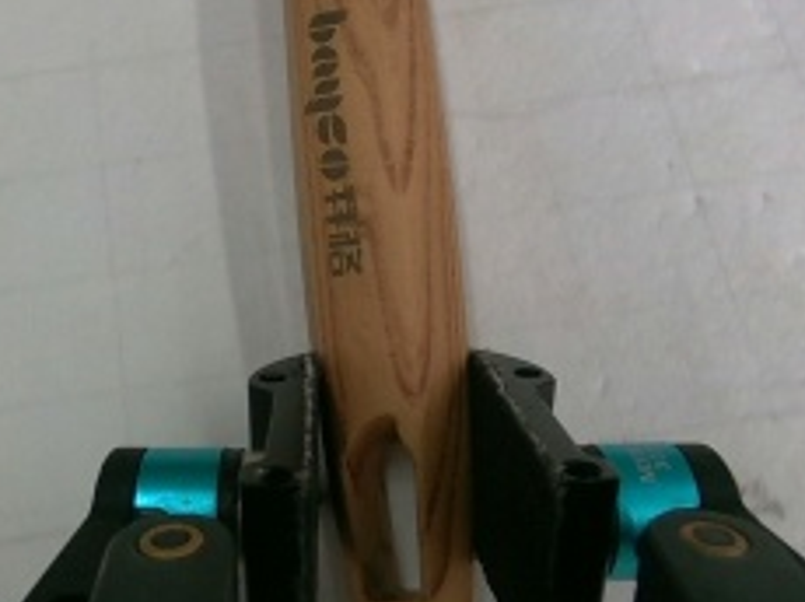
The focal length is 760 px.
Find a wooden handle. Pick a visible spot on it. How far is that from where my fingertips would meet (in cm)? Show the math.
Where the fingertips would meet: pixel (374, 432), depth ~ 11.2 cm
Wooden handle: pixel (383, 288), depth ~ 9.1 cm
Forward = object depth - fingertip depth = 9.1 - 11.2 = -2.1 cm
Right of the fingertips ~ -0.1 cm
Down from the fingertips ~ -1.8 cm
Distance = sqrt(forward**2 + right**2 + down**2) = sqrt((-2.1)**2 + (-0.1)**2 + (-1.8)**2) = 2.8 cm
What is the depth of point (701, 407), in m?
0.114
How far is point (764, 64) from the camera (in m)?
0.130
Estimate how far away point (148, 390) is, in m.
0.116
